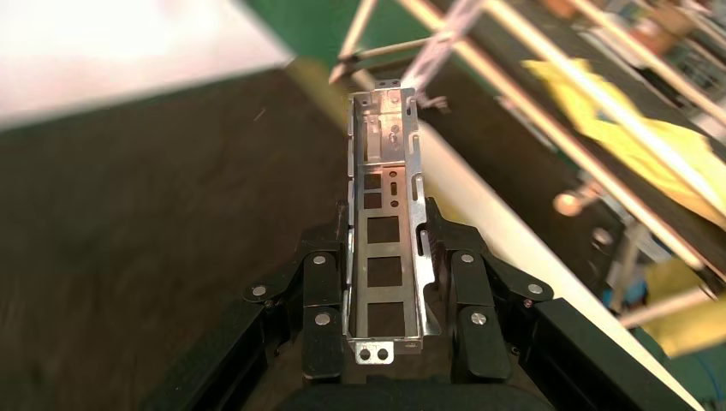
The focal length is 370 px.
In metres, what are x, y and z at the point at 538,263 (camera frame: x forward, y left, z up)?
(0.517, -0.244, -0.074)

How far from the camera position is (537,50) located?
84.4 cm

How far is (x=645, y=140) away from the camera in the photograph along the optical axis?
78.3 centimetres

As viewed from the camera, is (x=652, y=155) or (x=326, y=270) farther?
(x=652, y=155)

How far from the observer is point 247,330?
0.093 m

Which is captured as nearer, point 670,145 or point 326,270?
point 326,270

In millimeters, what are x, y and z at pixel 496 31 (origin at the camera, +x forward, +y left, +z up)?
(910, -327, 440)

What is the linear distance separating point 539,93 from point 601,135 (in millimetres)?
166

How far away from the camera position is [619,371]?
0.080 metres

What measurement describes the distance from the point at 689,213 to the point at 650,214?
0.078 metres

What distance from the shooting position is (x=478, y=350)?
85mm

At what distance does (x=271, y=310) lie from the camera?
0.339ft

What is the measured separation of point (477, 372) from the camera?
3.15 inches

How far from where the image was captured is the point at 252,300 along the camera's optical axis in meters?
0.103

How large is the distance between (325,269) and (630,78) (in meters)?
1.495

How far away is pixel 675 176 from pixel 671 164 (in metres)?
0.040

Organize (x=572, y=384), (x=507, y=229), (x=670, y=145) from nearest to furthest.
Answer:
(x=572, y=384)
(x=507, y=229)
(x=670, y=145)
